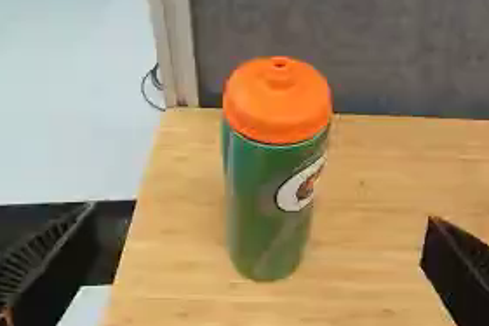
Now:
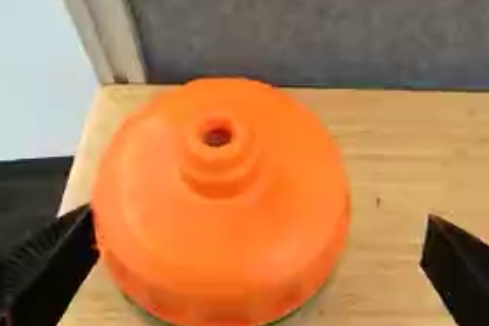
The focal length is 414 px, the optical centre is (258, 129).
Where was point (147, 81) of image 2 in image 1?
[199, 105]
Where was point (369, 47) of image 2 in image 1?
[356, 86]
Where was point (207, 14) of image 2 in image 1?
[247, 61]
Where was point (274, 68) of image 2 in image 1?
hidden
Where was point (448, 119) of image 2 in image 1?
[412, 135]
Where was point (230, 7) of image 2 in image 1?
[262, 56]
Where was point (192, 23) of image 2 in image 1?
[236, 67]
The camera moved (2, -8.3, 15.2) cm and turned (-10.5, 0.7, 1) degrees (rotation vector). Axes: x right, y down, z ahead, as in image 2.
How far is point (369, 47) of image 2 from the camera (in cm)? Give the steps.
Match in image 1: (356, 86)
Lens distortion: small
Without the rotation = (356, 86) rotated by (10.5, -0.7, -1) degrees = (353, 5)
Parallax in y = 5 − 47 = -42 px
Pixels from centre = 5 − 129 = -124 px
Depth = (focal length × move down − pixels from centre × move ahead) ÷ parallax = (414 × (-8.3) − (-124) × 15.2) ÷ (-42) = (-3436.2 − (-1884.8)) ÷ (-42) = -1551.4 ÷ (-42) = 36.9 cm
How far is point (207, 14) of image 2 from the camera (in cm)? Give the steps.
Match in image 1: (247, 61)
Lens distortion: small
Without the rotation = (247, 61) rotated by (10.5, -0.7, -1) degrees = (239, -20)
Parallax in y = -20 − 14 = -34 px
Pixels from centre = -20 − 129 = -149 px
Depth = (focal length × move down − pixels from centre × move ahead) ÷ parallax = (414 × (-8.3) − (-149) × 15.2) ÷ (-34) = (-3436.2 − (-2264.8)) ÷ (-34) = -1171.4 ÷ (-34) = 34.5 cm
